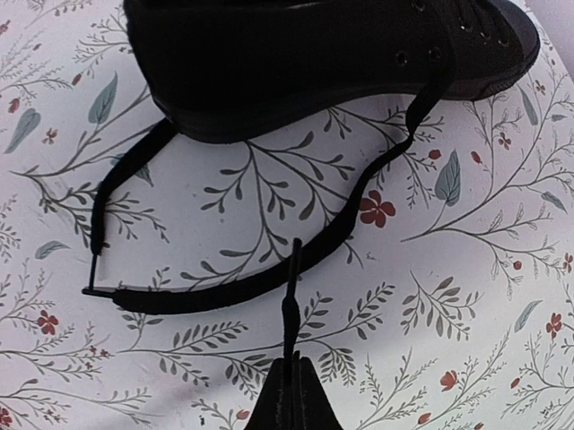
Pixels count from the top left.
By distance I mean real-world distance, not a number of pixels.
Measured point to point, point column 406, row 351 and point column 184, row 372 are 10.8 centimeters apart.
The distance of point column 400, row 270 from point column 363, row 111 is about 8.4 centimeters.
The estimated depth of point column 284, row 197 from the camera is 14.1 centimeters.
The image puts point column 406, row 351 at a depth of 13.5 centimeters.
